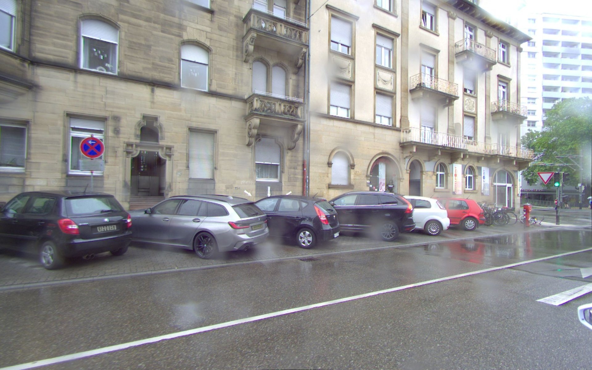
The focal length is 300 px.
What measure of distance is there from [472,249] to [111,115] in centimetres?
1614

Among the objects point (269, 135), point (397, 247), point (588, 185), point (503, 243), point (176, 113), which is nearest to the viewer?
point (397, 247)

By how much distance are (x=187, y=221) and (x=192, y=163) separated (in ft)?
21.2

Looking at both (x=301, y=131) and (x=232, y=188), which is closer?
(x=232, y=188)

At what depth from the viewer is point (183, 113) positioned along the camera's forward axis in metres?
13.0

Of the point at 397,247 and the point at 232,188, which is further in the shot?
the point at 232,188

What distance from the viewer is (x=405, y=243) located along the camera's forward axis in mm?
10324

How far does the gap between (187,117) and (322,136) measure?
7085mm

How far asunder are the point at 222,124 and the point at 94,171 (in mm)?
5355

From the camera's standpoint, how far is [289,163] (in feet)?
51.2

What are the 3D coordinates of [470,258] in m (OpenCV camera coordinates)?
(7.85, 3.11, 13.88)

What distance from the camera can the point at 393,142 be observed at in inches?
770

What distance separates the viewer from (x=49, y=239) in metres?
6.02

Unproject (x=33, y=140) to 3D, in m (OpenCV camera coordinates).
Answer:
(-9.13, -1.57, 10.49)

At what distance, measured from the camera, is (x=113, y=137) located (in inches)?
459

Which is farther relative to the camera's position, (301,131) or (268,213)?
(301,131)

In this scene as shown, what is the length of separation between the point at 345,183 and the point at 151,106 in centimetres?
1046

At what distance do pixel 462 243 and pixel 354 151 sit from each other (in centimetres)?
732

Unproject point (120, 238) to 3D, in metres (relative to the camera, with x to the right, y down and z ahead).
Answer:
(-3.93, 1.10, 6.70)

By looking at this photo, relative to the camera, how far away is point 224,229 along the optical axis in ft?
23.5

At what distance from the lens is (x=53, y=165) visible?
10.7 meters

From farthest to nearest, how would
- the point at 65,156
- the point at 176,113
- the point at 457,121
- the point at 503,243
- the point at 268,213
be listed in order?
the point at 457,121 > the point at 503,243 > the point at 176,113 > the point at 65,156 > the point at 268,213

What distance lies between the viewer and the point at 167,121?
1267 cm
